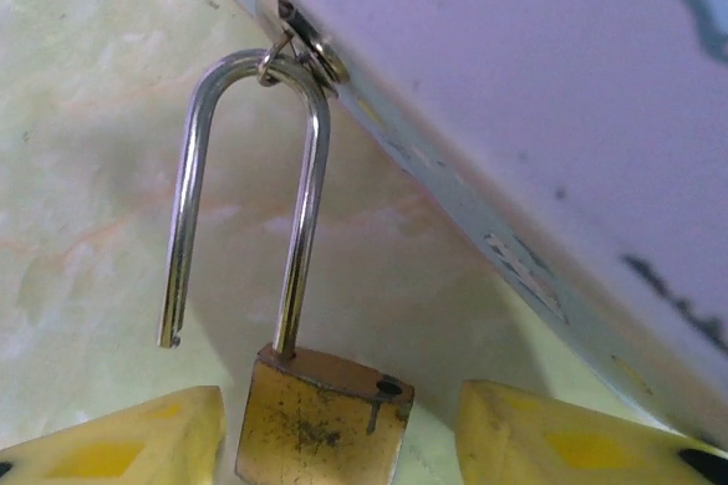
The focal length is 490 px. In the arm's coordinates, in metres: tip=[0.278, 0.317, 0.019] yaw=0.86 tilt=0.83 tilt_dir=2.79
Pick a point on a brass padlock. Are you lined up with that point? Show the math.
Brass padlock: at (325, 415)
Spot straight below the gripper: (342, 407)
Offset right in the picture ≈ 0.001 m
Offset up in the picture ≈ -0.001 m
Picture right, in the arm's axes = (cos(yaw), sin(yaw)) = (cos(0.86), sin(0.86)) = (0.652, 0.758)
Picture up, in the arm's axes = (-sin(yaw), cos(yaw)) = (-0.758, 0.652)
Move = offset right · picture right + offset up · picture up = 0.001 · (0.652, 0.758) + (-0.001) · (-0.758, 0.652) = (0.001, 0.000) m
New position = tip + move = (0.278, 0.317) + (0.001, 0.000) = (0.279, 0.317) m
Length of the move = √(0.001² + 0.000²) = 0.001 m
Lined up (within 0.02 m)? 0.001 < 0.02, so yes
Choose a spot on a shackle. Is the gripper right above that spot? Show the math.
Shackle: at (261, 64)
Spot straight below the gripper: (342, 407)
Offset right in the picture ≈ -0.001 m
Offset up in the picture ≈ 0.056 m
Picture right, in the arm's axes = (cos(yaw), sin(yaw)) = (cos(0.86), sin(0.86)) = (0.652, 0.758)
Picture up, in the arm's axes = (-sin(yaw), cos(yaw)) = (-0.758, 0.652)
Move = offset right · picture right + offset up · picture up = -0.001 · (0.652, 0.758) + 0.056 · (-0.758, 0.652) = (-0.043, 0.036) m
New position = tip + move = (0.278, 0.317) + (-0.043, 0.036) = (0.235, 0.353) m
Length of the move = √((-0.043)² + 0.036²) = 0.056 m
Lined up (within 0.02 m)? 0.056 ≥ 0.02, so no
